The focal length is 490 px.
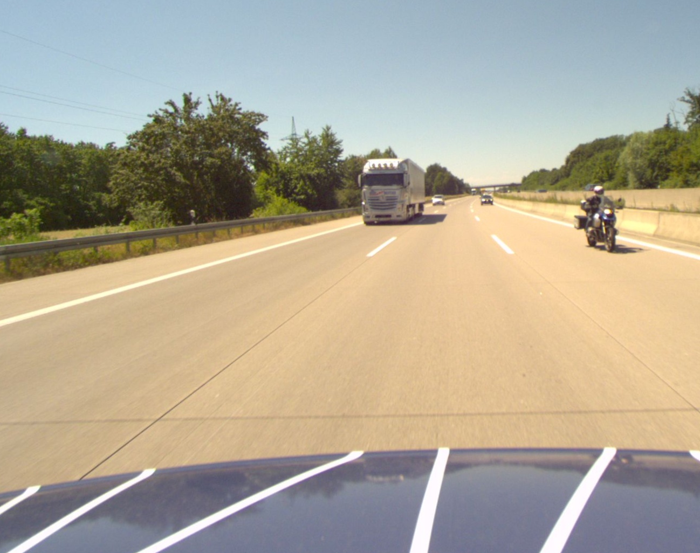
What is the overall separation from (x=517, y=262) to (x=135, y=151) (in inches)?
1025

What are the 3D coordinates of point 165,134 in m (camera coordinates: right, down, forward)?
(-9.83, -7.94, 28.58)

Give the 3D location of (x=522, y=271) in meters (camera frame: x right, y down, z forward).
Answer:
(3.70, -0.09, 10.04)

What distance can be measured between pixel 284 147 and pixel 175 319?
4737 centimetres

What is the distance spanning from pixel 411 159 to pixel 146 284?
21.5 m

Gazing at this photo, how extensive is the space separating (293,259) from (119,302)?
5394 mm

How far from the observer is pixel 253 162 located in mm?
34283

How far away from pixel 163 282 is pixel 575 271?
28.3 feet

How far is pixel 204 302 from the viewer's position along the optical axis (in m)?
8.91

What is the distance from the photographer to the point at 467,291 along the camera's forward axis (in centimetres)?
830

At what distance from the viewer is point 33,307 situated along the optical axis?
9475 millimetres

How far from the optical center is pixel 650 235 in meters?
15.0

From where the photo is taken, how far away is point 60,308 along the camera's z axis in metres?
9.21

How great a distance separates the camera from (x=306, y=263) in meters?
13.4

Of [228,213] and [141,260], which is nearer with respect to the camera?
[141,260]

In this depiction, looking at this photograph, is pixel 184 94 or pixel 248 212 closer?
pixel 184 94

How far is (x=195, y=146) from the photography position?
95.0ft

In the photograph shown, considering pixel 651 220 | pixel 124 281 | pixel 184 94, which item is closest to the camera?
pixel 124 281

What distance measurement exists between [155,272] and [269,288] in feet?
14.2

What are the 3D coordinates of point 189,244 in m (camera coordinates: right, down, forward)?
(-5.71, -1.31, 19.71)

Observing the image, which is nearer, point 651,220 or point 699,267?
point 699,267

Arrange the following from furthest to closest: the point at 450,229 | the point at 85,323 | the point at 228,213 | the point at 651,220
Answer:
the point at 228,213 > the point at 450,229 > the point at 651,220 > the point at 85,323

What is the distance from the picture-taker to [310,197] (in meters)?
47.1
